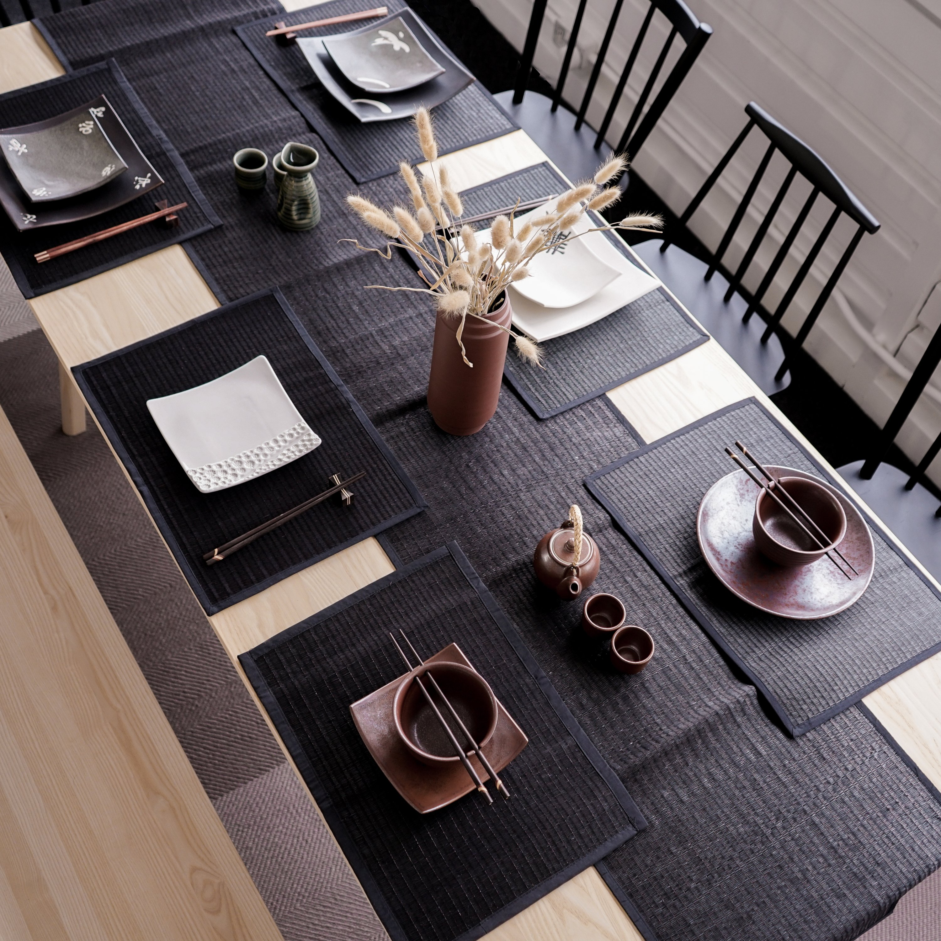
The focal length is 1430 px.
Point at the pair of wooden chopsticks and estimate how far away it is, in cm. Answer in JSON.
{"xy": [447, 726], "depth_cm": 158.0}
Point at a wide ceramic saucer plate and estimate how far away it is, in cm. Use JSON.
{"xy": [773, 578], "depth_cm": 184.8}
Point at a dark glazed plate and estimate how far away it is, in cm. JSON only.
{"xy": [408, 766], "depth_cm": 165.0}
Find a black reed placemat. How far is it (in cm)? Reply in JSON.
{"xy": [270, 489], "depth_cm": 184.7}
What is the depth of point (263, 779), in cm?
230.1
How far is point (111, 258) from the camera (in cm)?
201.6
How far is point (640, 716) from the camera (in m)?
1.74
